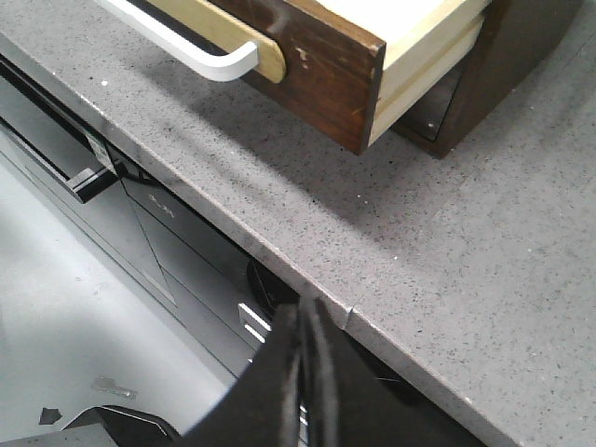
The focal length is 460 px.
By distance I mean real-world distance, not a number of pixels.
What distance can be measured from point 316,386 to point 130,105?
16.87 inches

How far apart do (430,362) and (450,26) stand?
218 millimetres

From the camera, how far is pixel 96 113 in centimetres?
45.5

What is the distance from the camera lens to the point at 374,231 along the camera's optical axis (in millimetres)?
379

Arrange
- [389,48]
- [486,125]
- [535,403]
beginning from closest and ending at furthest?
[389,48]
[535,403]
[486,125]

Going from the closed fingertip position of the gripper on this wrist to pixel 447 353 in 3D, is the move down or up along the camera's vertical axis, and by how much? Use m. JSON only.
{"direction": "down", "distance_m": 0.066}

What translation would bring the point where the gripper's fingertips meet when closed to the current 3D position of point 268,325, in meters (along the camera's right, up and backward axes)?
(-0.036, -0.108, -0.451)

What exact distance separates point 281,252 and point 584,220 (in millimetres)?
258

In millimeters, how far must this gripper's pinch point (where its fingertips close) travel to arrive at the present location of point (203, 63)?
203

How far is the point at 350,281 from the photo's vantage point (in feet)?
1.158

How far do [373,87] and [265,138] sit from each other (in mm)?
204

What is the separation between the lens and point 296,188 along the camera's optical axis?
0.403 metres

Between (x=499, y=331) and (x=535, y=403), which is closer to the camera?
(x=535, y=403)

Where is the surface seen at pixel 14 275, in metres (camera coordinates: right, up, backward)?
(-0.779, -0.174, -1.284)

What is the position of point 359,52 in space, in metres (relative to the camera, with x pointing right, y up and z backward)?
(0.032, 0.080, -0.230)

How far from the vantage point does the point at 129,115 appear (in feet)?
1.467

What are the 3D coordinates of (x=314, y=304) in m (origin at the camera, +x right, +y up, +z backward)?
(0.005, -0.023, -0.114)

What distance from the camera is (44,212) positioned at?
1.398m

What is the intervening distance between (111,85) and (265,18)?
269mm

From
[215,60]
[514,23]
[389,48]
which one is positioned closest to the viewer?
[389,48]

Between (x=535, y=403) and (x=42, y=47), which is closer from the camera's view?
(x=535, y=403)

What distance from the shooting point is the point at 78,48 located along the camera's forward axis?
500 mm

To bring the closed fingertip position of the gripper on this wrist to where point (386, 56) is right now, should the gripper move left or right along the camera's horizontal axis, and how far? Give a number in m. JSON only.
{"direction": "right", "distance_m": 0.045}

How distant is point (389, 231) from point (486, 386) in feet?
0.435

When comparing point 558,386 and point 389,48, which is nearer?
point 389,48

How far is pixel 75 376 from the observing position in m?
1.136

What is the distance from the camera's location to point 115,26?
524 mm
